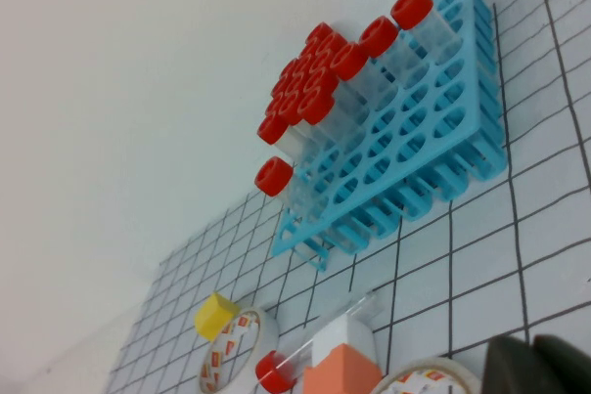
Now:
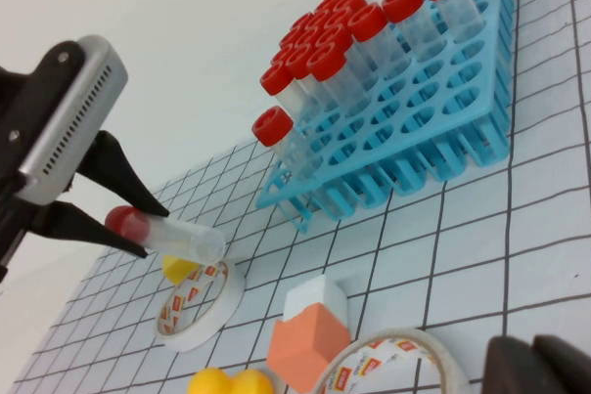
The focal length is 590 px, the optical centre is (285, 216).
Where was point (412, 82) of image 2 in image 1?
[402, 110]
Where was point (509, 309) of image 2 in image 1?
[529, 323]
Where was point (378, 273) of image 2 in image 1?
[399, 303]
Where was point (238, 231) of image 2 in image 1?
[261, 278]
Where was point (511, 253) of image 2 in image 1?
[524, 265]
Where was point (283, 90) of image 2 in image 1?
[280, 138]
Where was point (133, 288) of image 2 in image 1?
[170, 350]
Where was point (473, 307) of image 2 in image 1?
[495, 325]
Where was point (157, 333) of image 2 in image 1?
[199, 393]
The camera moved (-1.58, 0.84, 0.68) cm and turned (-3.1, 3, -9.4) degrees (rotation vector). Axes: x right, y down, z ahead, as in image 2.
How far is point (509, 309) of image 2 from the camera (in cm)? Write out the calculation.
In image 1: (529, 323)
Lens distortion: small
Without the rotation = (529, 323) rotated by (3.1, -3, 9.4) degrees = (474, 323)
Disparity in x = 474 - 509 = -35 px
Pixels from centre = 474 - 285 = 189 px
Depth = (focal length · move right - pixels from centre · move ahead) / disparity = (590 · (-1.58) - 189 · 0.68) / (-35) = (-932.2 - 128.52) / (-35) = -1060.72 / (-35) = 30.3 cm
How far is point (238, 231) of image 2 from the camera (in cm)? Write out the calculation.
In image 1: (261, 278)
Lens distortion: small
Without the rotation = (261, 278) rotated by (3.1, -3, 9.4) degrees = (223, 239)
Disparity in x = 223 - 238 = -15 px
Pixels from centre = 223 - 285 = -62 px
Depth = (focal length · move right - pixels from centre · move ahead) / disparity = (590 · (-1.58) - (-62) · 0.68) / (-15) = (-932.2 - (-42.16)) / (-15) = -890.04 / (-15) = 59.3 cm
